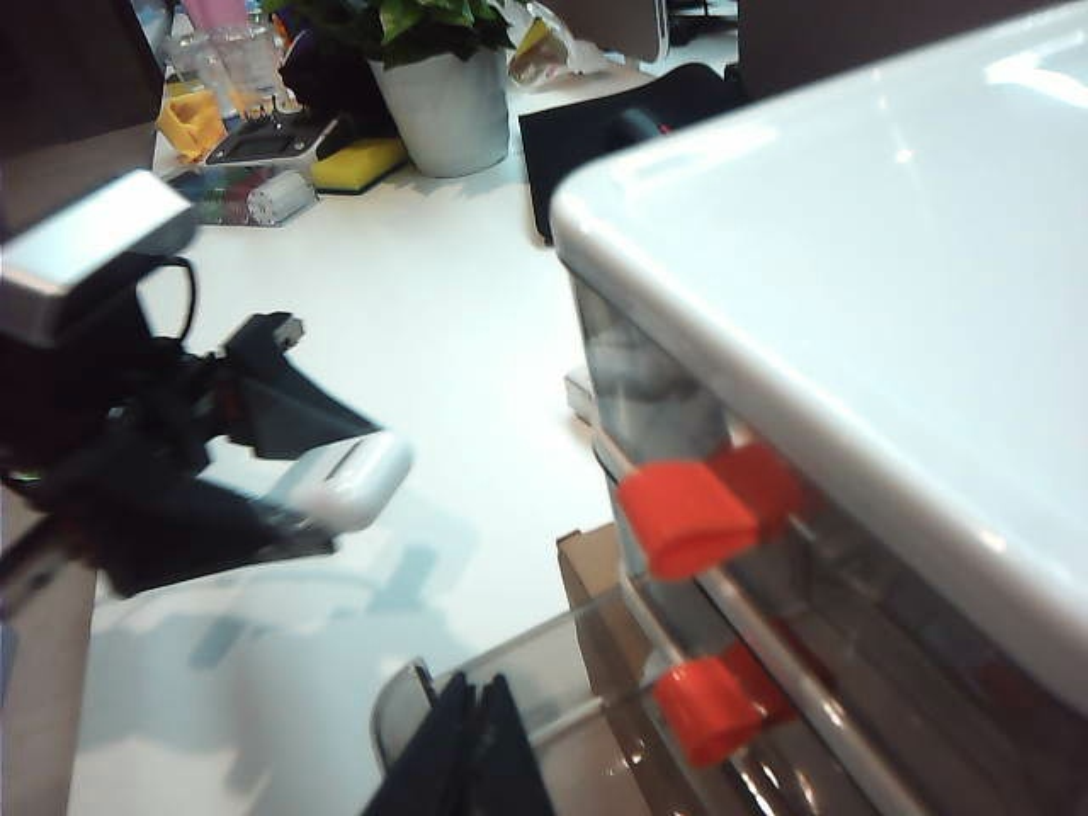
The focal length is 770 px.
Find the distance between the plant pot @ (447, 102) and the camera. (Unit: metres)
About 0.869 m.
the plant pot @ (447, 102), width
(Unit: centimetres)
Something like 12.9 cm.
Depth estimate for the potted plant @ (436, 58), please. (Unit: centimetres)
Close to 83.0 cm.
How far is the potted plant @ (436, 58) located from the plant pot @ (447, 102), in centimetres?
Close to 5.1 cm.
